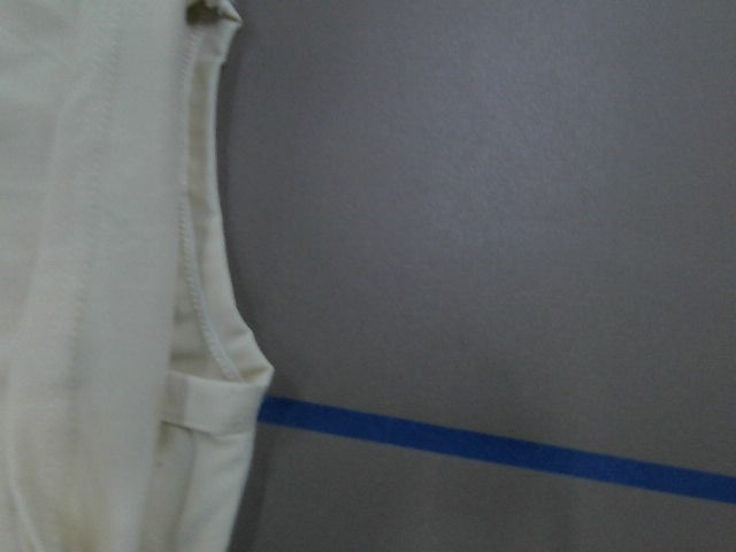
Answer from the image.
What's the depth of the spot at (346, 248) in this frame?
0.211 meters

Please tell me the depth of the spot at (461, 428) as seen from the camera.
0.200 meters

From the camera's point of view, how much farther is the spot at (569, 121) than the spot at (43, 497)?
0.060 meters

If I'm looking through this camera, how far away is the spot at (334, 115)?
0.223 meters

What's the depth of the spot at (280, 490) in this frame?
0.189 meters

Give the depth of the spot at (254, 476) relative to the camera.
0.189 meters

